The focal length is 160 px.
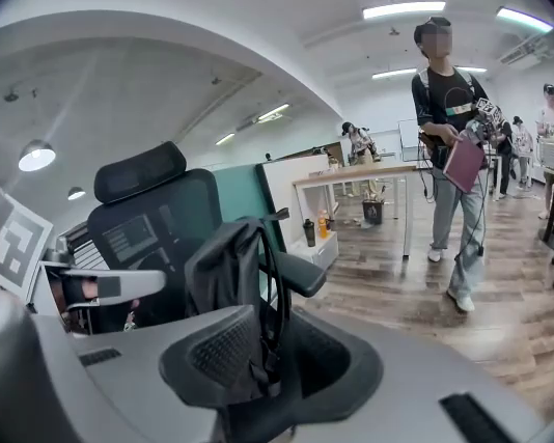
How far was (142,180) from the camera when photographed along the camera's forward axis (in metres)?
0.455

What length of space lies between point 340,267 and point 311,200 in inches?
28.05

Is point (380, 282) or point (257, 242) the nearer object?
point (257, 242)

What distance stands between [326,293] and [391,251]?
0.776 metres

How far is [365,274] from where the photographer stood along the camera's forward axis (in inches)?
44.02

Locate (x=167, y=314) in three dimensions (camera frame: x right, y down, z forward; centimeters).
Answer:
(-37.7, 31.8, 41.7)

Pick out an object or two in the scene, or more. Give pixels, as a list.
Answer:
- strap (279,281)

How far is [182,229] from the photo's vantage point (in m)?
0.500

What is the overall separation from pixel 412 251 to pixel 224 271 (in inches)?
63.84

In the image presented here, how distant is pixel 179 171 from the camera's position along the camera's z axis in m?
0.508

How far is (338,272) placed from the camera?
4.031 ft

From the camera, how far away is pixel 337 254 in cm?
141.9

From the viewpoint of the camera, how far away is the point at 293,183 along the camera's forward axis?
1.396 metres

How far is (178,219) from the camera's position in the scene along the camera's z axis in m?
0.500

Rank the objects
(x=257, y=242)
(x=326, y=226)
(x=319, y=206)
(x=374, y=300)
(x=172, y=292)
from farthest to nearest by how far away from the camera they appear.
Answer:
(x=319, y=206) > (x=326, y=226) > (x=374, y=300) > (x=172, y=292) > (x=257, y=242)

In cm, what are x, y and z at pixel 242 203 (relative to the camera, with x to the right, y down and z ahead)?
(-21.6, -11.1, 96.0)

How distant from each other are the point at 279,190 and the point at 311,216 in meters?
0.535
